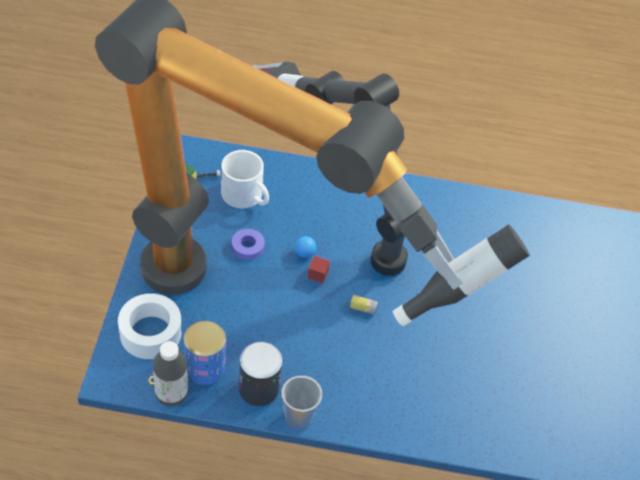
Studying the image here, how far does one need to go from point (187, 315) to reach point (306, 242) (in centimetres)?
28.0

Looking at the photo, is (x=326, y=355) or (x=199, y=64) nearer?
(x=199, y=64)

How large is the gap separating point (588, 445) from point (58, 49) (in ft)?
8.283

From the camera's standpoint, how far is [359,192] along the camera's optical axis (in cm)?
159.8

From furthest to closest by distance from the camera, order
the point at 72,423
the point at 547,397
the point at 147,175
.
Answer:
the point at 72,423 → the point at 547,397 → the point at 147,175

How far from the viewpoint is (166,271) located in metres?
2.014

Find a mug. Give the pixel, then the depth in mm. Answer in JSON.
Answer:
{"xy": [243, 189], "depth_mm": 2133}

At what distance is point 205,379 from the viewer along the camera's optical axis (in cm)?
189.5

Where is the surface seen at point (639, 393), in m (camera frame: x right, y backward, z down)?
(0.610, -1.982, 0.293)

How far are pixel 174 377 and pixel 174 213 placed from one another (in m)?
0.293

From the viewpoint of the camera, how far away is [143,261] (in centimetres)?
203.2

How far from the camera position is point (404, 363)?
6.494ft

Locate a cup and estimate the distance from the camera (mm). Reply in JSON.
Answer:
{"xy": [301, 399], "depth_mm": 1888}

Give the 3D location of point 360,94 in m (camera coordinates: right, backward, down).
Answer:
(0.072, -1.840, -0.258)

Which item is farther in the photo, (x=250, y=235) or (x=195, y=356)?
(x=250, y=235)

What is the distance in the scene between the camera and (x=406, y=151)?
3537 mm

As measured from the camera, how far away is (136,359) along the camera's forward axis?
1.936 m

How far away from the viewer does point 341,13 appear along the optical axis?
3951 mm

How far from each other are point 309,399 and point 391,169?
0.511 meters
